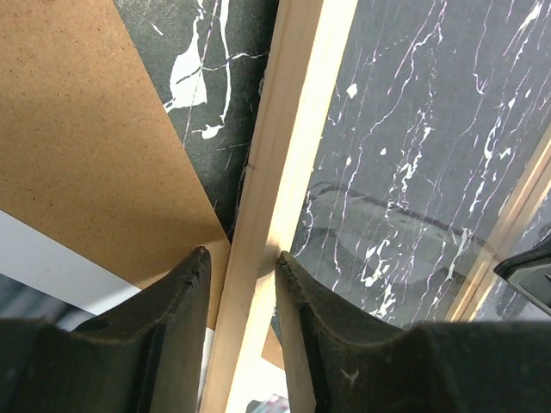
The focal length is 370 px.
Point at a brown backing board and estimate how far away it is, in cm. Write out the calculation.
Location: (27, 115)
Edge pixels: (20, 219), (126, 31)
Size in the image = sqrt((126 - 20)**2 + (219 - 31)**2) = 216 px
Actual size ~ 6.1 cm
Distance from the camera = focal length * actual size / size in the image = 370 * 6.1 / 216 = 10.4 cm
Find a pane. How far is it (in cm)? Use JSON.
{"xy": [455, 77], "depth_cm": 20.5}
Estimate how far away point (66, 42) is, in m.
0.093
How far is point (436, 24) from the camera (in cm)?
17.6
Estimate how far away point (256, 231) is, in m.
0.146
